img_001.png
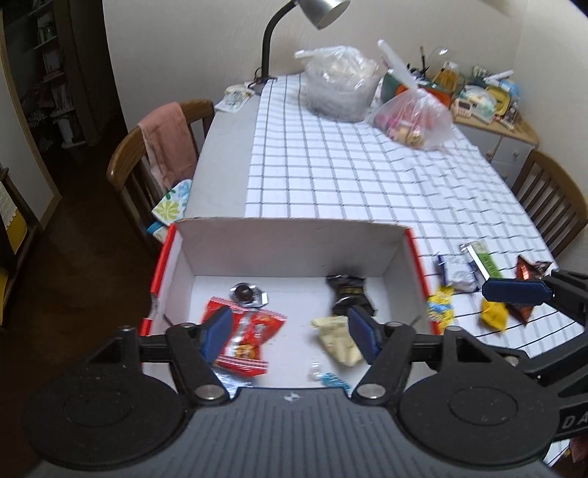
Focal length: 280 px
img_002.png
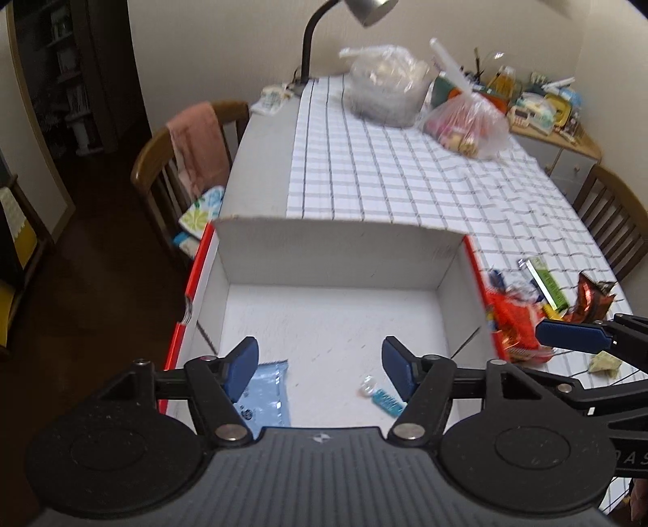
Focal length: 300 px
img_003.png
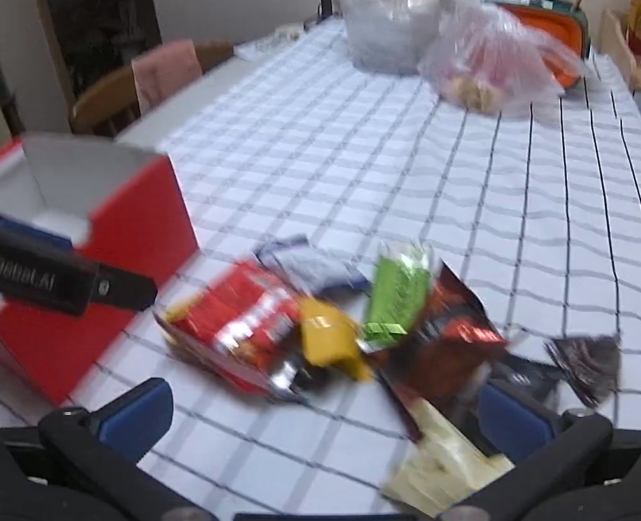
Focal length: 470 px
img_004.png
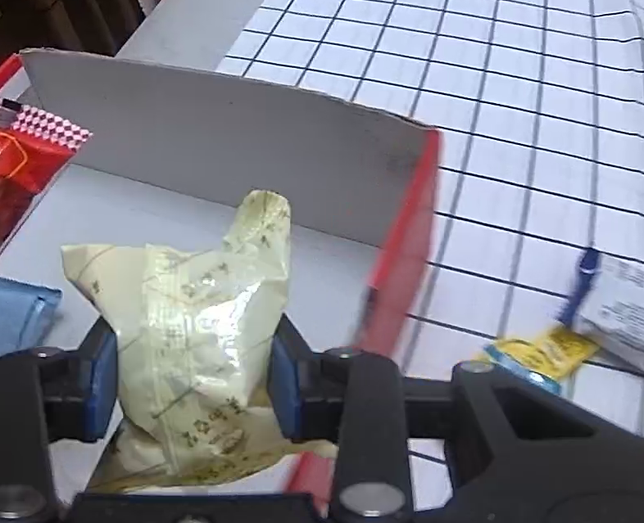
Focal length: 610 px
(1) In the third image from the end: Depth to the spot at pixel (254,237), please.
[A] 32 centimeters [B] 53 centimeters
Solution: A
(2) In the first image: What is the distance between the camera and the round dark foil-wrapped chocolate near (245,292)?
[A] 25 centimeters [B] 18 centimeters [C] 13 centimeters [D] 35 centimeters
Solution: D
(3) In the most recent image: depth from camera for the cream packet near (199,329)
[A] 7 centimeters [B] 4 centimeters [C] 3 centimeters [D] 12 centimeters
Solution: D
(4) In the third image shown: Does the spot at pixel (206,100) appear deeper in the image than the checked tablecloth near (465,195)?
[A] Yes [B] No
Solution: A
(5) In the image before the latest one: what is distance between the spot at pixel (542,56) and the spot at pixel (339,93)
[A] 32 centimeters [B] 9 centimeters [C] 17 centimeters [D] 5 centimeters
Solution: A
